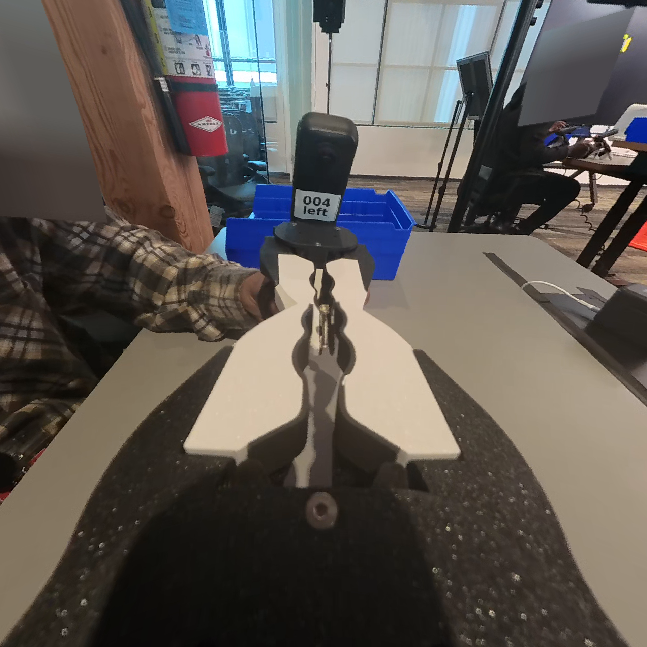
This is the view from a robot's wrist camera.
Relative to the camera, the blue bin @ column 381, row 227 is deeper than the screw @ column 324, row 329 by 25.2 cm.
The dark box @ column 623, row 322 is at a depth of 36.3 cm.
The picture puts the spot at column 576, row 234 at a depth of 289.4 cm.
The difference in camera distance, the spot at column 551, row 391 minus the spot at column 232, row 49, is -323.5 cm.
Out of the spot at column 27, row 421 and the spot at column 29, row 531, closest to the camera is the spot at column 29, row 531.
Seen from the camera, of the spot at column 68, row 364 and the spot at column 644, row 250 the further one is the spot at column 644, row 250.
